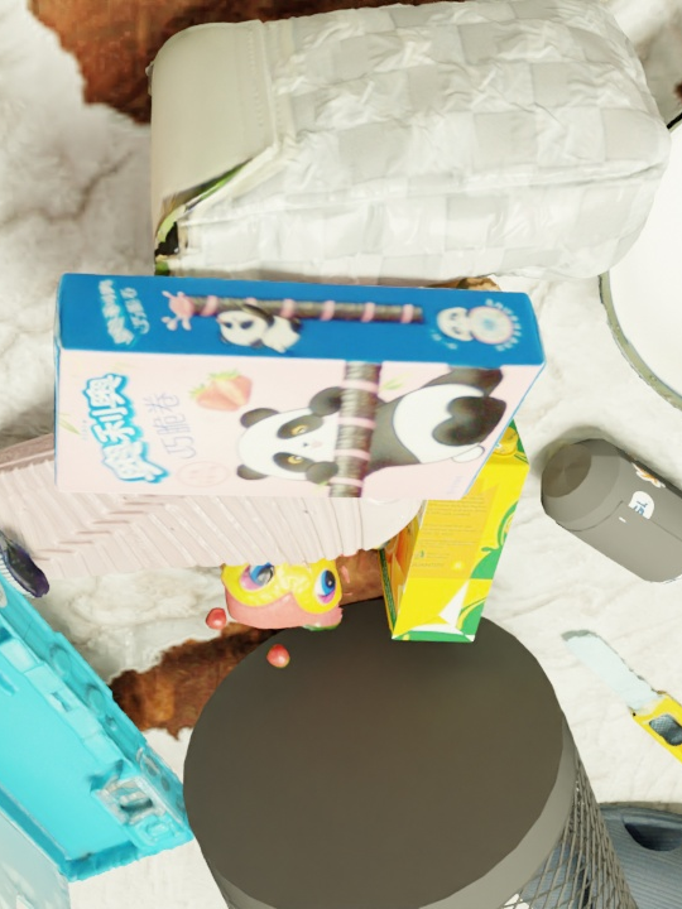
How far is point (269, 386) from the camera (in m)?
0.379
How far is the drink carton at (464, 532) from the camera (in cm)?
54.7
